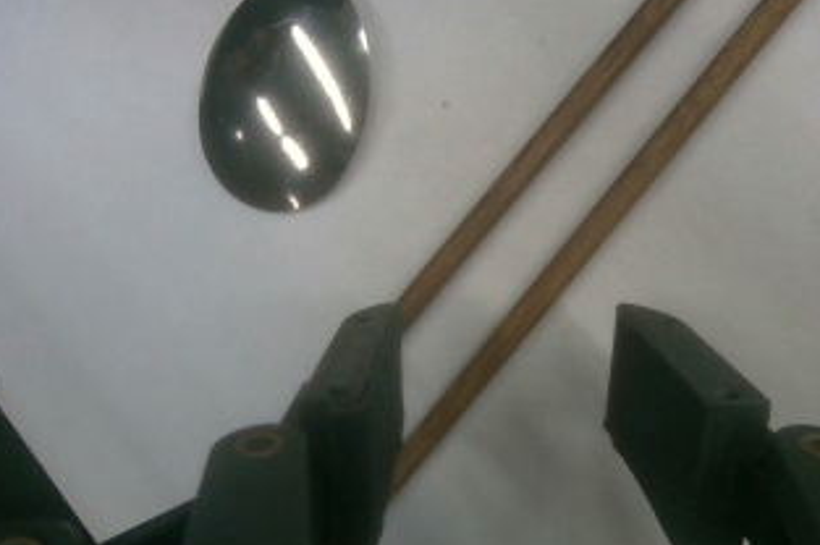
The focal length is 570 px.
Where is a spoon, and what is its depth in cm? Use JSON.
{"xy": [284, 100], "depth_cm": 12.7}
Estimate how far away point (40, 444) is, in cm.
12.5
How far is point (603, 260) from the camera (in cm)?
12.3
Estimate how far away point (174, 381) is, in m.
0.12
